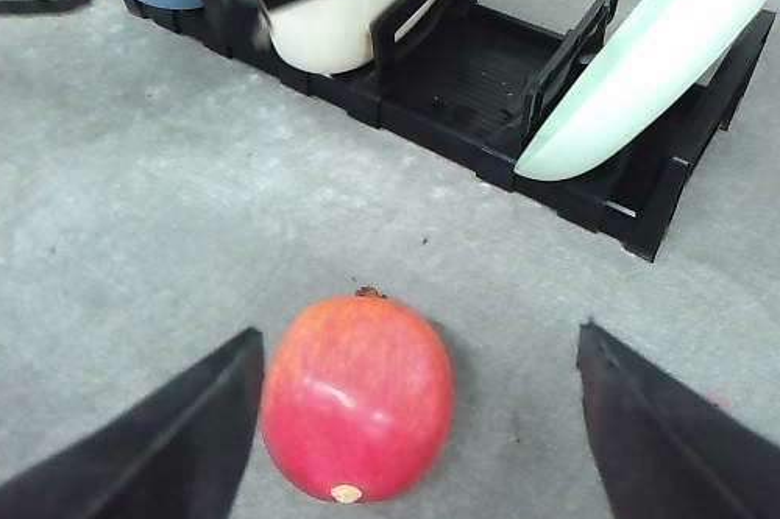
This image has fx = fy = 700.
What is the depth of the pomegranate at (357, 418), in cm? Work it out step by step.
Physical size ~ 8.0 cm
Edge pixels: (357, 290), (357, 502)
Apparent size = 502 - 290 = 212 px
Distance from the camera = focal length * physical size / apparent size = 700 * 8.0 / 212 = 26.4 cm
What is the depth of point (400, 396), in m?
0.261
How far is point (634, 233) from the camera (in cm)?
35.8
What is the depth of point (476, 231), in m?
0.381
